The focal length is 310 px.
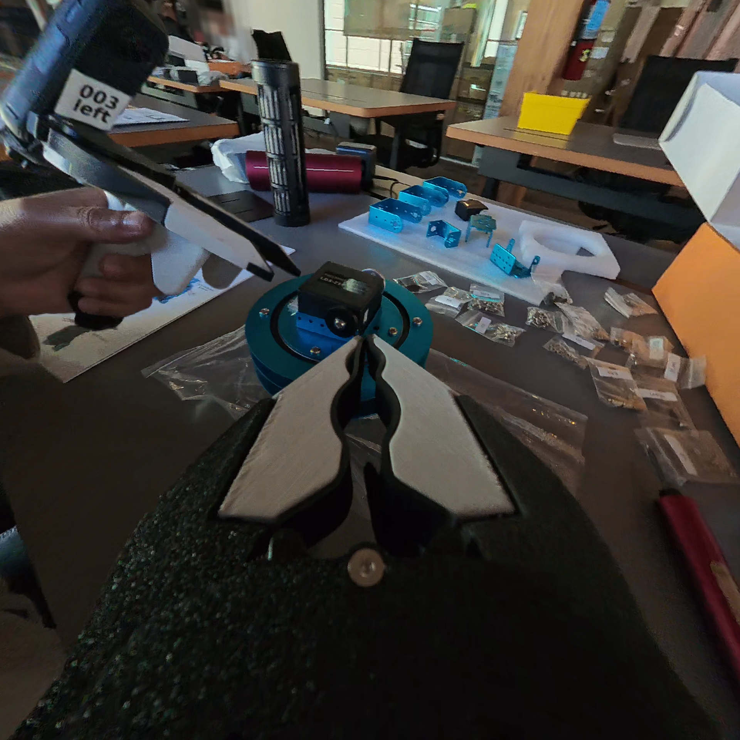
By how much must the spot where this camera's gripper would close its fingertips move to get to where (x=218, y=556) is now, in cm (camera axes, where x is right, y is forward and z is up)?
(-2.7, -9.6, -4.9)

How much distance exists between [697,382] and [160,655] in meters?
0.39

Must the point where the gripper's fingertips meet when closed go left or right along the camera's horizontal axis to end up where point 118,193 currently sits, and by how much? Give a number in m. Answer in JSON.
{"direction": "left", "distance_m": 0.139}

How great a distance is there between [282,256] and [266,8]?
6563 millimetres

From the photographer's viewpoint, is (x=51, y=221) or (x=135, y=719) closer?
(x=135, y=719)

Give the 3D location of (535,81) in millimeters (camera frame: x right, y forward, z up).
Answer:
(1018, 1913, 1780)

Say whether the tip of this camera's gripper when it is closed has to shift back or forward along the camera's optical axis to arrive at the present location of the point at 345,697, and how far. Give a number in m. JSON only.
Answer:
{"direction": "back", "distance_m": 0.113}

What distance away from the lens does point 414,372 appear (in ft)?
0.35

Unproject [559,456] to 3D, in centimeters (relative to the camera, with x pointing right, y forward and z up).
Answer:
(13.6, 22.4, -6.3)

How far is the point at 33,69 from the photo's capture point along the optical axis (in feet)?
0.59

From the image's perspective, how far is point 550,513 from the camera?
0.06 meters

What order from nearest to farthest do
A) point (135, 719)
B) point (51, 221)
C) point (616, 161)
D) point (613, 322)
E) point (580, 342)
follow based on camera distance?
point (135, 719) → point (51, 221) → point (580, 342) → point (613, 322) → point (616, 161)

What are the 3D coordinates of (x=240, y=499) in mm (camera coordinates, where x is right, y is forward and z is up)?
(-28, 66, -28)

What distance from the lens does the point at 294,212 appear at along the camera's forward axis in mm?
464

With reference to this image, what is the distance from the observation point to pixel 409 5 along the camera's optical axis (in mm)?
3514

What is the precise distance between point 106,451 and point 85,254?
137 mm

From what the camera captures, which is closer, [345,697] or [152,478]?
[345,697]

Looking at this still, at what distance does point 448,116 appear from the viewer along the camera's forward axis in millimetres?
3773

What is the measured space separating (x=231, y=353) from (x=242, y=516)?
24.1 centimetres

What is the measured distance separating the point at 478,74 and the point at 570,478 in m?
4.72

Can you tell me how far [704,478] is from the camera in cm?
21.6

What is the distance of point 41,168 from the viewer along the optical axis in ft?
0.72

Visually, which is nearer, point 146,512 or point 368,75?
point 146,512

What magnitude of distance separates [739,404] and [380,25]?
5.50m

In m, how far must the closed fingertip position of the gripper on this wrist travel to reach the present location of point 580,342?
0.27

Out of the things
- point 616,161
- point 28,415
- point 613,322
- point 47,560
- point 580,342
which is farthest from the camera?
point 616,161

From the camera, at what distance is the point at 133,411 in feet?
0.76
